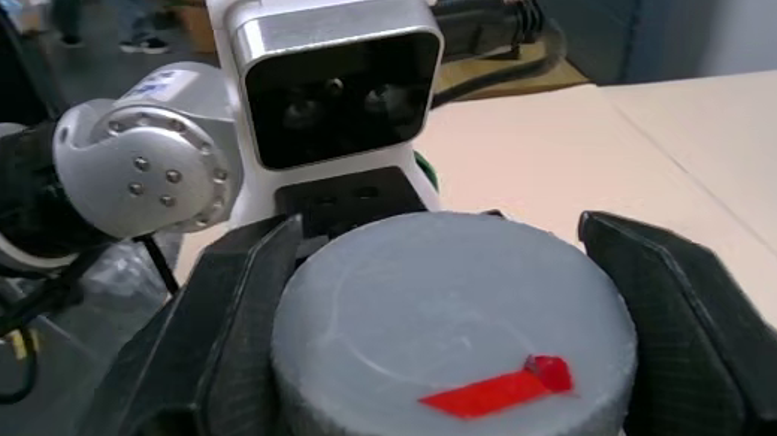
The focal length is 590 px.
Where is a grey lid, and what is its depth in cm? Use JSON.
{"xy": [454, 372], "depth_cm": 6.9}
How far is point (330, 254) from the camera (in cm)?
9.0
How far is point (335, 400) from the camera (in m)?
0.07
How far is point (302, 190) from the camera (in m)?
0.15
